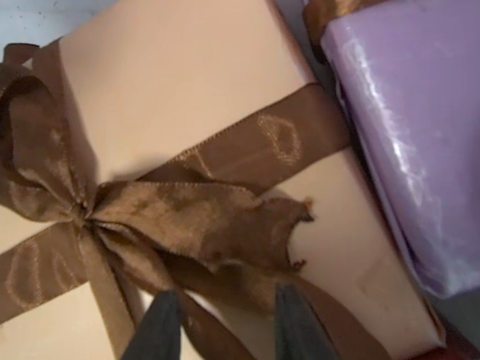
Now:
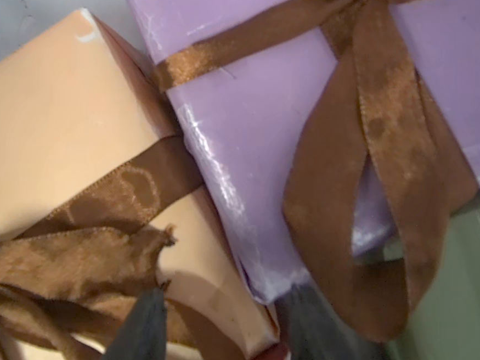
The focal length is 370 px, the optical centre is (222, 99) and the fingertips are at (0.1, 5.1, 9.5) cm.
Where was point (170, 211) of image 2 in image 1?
[314, 171]
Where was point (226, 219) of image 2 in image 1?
[394, 186]
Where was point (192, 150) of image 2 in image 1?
[356, 97]
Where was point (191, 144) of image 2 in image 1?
[357, 89]
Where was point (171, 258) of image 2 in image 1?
[308, 234]
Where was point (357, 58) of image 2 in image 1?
out of view
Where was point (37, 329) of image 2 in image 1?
[155, 279]
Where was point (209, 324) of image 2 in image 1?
[346, 313]
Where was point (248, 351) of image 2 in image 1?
[395, 351]
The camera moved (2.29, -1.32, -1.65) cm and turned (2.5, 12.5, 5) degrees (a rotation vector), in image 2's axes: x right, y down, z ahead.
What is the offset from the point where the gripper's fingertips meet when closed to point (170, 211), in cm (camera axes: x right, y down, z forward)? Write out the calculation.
Same point in image 1: (314, 171)
Lens distortion: small
Without the rotation = (314, 171) rotated by (-2.5, -12.5, -5) degrees = (238, 181)
Parallax in x = 238 - 170 = 68 px
Pixels from centre = 238 - 222 = 16 px
Depth = (focal length · move right - pixels from centre · move ahead) / parallax = (370 · 2.29 - 16 · (-1.65)) / 68 = (847.3 - (-26.4)) / 68 = 873.7 / 68 = 12.8 cm
Right of the camera ≈ -1.8 cm
Down from the camera ≈ 3.6 cm
From the fingertips = (right, down, depth) - fingertips = (-1.8, 3.6, 12.8) - (0.1, 5.1, 9.5) = (-1.9, -1.5, 3.3) cm
Between the fingers? no
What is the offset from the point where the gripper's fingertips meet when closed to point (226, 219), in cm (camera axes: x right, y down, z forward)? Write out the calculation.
Same point in image 1: (394, 186)
Lens distortion: small
Without the rotation = (394, 186) rotated by (-2.5, -12.5, -5) degrees = (312, 185)
Parallax in x = 312 - 226 = 86 px
Pixels from centre = 312 - 222 = 90 px
Depth = (focal length · move right - pixels from centre · move ahead) / parallax = (370 · 2.29 - 90 · (-1.65)) / 86 = (847.3 - (-148.5)) / 86 = 995.8 / 86 = 11.6 cm
Right of the camera ≈ 0.1 cm
Down from the camera ≈ 3.5 cm
From the fingertips = (right, down, depth) - fingertips = (0.1, 3.5, 11.6) - (0.1, 5.1, 9.5) = (0.0, -1.6, 2.1) cm
Between the fingers? no
